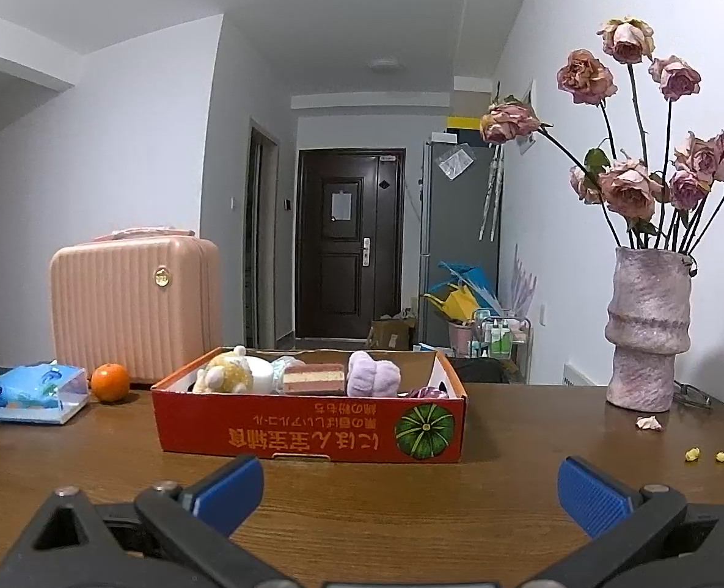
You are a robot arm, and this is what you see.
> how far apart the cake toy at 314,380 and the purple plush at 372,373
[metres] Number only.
0.076
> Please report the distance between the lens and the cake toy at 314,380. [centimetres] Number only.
50.3
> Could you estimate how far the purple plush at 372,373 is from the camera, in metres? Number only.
0.467
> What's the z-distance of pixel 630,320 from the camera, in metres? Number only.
0.562
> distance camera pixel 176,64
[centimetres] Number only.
278.2
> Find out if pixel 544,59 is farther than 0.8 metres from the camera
yes
